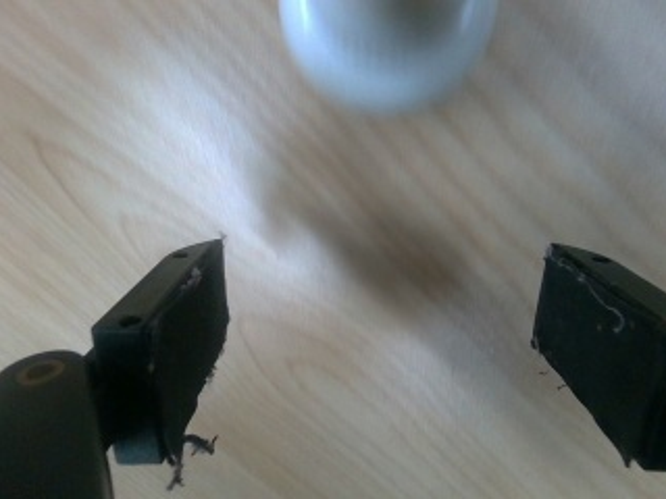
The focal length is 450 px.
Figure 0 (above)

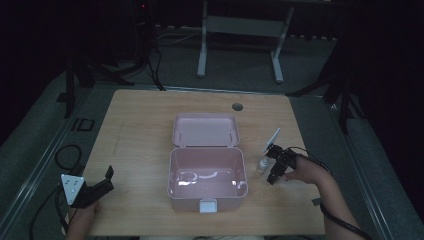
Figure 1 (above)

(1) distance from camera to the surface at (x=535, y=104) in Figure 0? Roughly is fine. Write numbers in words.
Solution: Eleven centimetres.
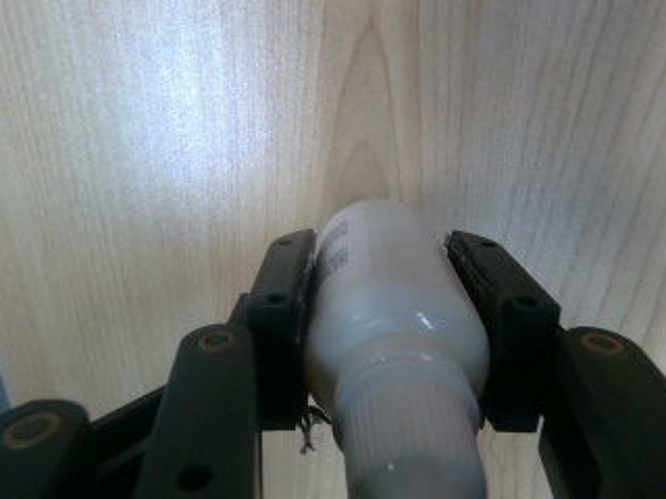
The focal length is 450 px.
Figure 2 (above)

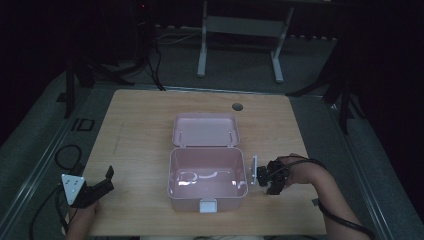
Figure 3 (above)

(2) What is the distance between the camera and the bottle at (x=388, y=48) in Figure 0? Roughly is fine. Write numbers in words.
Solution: Eleven centimetres.
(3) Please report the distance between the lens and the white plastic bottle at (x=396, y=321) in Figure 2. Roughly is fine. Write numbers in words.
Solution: Seven centimetres.
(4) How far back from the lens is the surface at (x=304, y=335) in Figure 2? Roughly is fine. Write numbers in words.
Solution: Eight centimetres.
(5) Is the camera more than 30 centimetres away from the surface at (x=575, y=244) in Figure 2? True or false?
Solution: False.
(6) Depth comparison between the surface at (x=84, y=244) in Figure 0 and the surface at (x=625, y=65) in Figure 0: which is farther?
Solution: The surface at (x=84, y=244) in Figure 0.
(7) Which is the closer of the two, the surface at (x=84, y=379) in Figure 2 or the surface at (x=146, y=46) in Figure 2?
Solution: The surface at (x=146, y=46) in Figure 2.
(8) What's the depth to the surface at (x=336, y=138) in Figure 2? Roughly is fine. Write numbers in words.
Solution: Thirteen centimetres.
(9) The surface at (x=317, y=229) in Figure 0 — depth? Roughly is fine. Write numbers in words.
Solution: Thirteen centimetres.
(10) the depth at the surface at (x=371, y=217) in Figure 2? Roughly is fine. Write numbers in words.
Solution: Ten centimetres.
